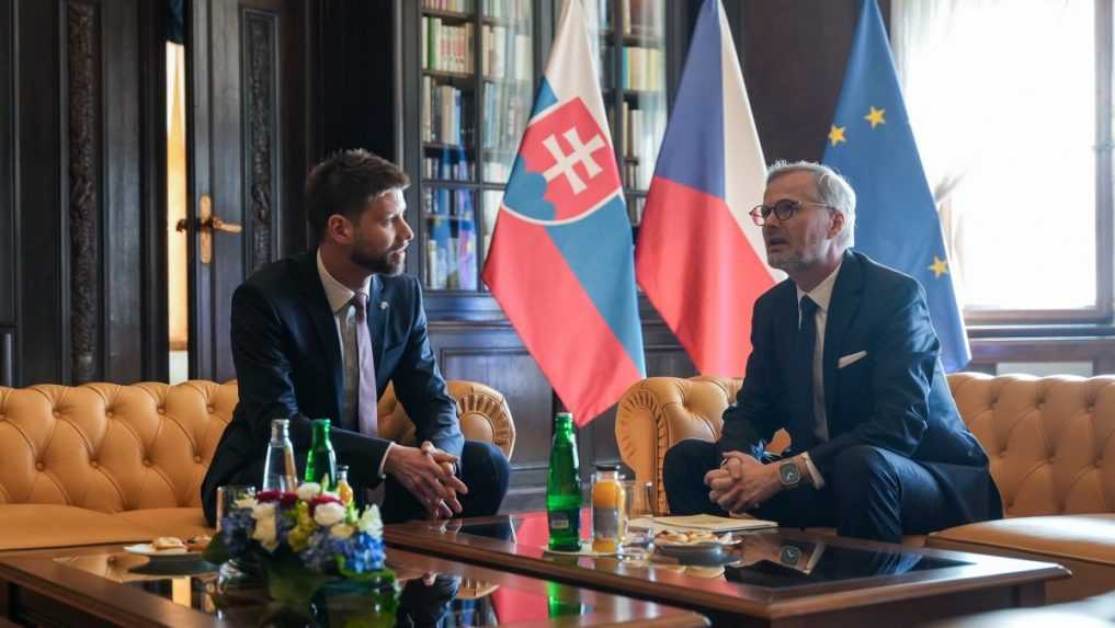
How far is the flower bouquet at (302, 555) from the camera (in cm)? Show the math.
Opposite edges: (206, 555), (385, 555)
Real span ≈ 23.6 cm
Span in the image = 385 − 206 = 179 px
Focal length ≈ 1370 px
Depth = focal length × real span ÷ span in the image = 1370 × 23.6 ÷ 179 = 180.6 cm
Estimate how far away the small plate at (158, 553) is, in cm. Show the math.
Opposite edges: (123, 548), (202, 557)
Real span ≈ 13.6 cm
Span in the image = √((202 − 123)² + (557 − 548)²) = 80 px
Depth = focal length × real span ÷ span in the image = 1370 × 13.6 ÷ 80 = 232.9 cm
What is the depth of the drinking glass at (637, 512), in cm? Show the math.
Opposite edges: (637, 480), (637, 546)
Real span ≈ 11.2 cm
Span in the image = 546 − 480 = 66 px
Depth = focal length × real span ÷ span in the image = 1370 × 11.2 ÷ 66 = 232.5 cm
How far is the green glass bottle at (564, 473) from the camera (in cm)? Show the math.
Opposite edges: (564, 411), (564, 551)
Real span ≈ 23.7 cm
Span in the image = 551 − 411 = 140 px
Depth = focal length × real span ÷ span in the image = 1370 × 23.7 ÷ 140 = 231.9 cm
